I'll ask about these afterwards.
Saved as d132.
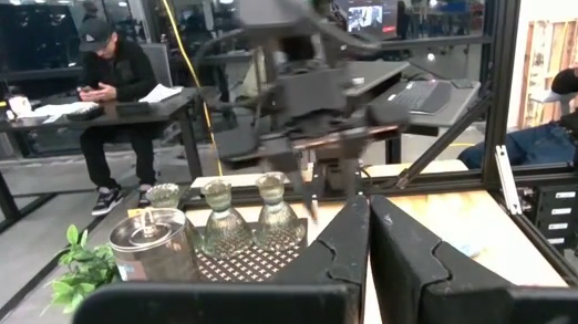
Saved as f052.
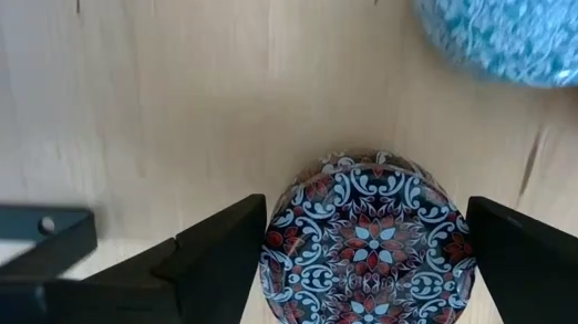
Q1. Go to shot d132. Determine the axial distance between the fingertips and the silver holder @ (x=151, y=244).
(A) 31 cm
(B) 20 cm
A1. B

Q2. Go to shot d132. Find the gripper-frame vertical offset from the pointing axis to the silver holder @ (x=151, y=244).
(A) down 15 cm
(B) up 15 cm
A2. A

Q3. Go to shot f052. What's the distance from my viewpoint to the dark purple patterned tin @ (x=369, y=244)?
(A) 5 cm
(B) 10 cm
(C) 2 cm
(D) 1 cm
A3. B

